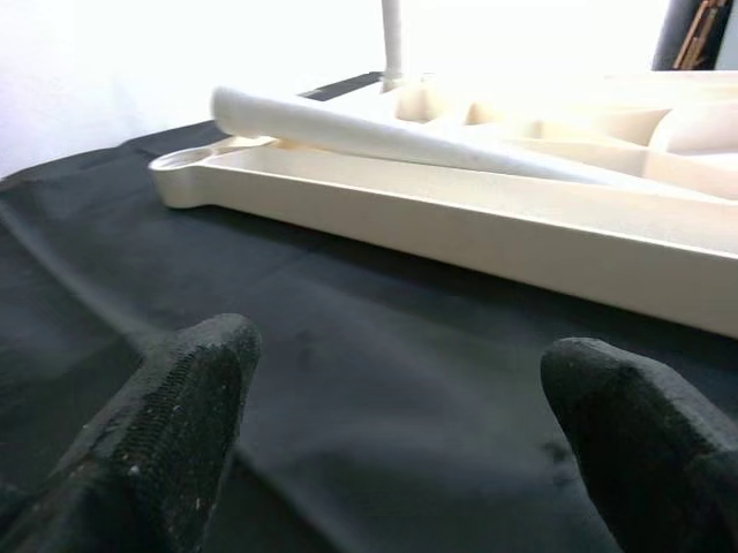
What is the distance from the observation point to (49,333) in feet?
0.720

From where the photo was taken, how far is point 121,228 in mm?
317

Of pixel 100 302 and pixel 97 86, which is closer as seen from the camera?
pixel 100 302

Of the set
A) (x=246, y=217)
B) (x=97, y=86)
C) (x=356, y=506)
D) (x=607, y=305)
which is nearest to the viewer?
(x=356, y=506)

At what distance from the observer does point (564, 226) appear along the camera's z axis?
16.8 cm

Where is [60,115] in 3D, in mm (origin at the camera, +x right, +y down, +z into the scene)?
(-334, -174, 495)

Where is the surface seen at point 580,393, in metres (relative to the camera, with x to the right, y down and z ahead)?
(0.038, 0.021, 0.086)

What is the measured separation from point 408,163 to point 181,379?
211 millimetres

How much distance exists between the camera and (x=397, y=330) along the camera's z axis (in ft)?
0.608

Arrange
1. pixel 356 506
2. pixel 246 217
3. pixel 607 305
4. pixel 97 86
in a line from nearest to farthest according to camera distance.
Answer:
1. pixel 356 506
2. pixel 607 305
3. pixel 246 217
4. pixel 97 86

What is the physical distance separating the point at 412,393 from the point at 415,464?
0.028 meters

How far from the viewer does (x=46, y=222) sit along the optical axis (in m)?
0.343

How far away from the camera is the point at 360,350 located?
0.177 m

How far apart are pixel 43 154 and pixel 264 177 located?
0.383m

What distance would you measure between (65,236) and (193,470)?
1.025 ft

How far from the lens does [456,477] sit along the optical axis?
12.5 centimetres

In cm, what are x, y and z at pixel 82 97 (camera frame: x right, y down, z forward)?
(-31.8, -19.8, 50.7)

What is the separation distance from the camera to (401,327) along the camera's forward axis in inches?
7.33

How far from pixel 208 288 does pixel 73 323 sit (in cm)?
6.5

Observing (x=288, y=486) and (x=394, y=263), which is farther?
(x=394, y=263)

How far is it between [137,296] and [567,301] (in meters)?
0.204

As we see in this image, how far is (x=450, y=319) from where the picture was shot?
0.192m

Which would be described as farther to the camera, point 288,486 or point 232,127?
point 232,127
